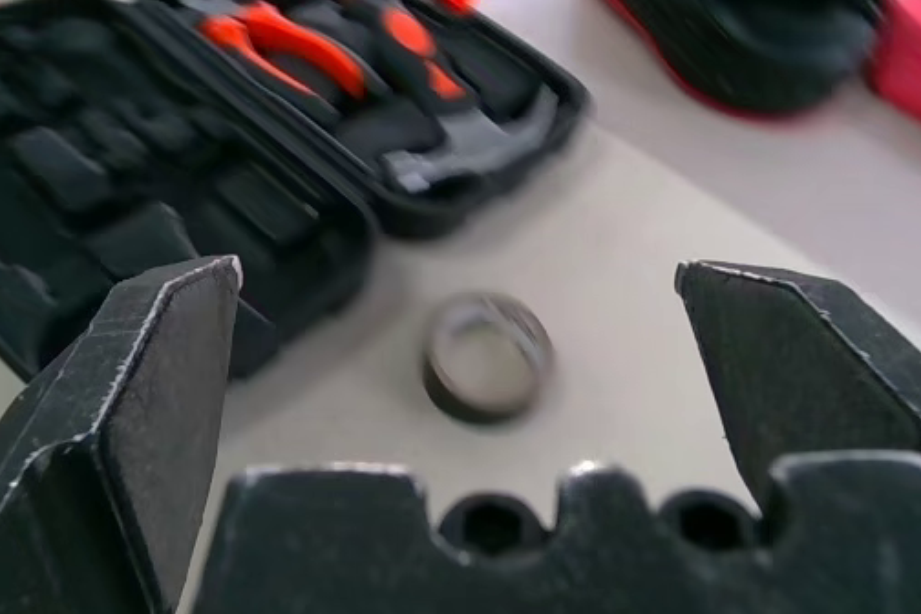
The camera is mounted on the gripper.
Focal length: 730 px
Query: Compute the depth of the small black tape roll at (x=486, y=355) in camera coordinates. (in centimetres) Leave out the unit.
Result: 26.3
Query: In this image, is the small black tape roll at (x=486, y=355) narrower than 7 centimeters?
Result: yes
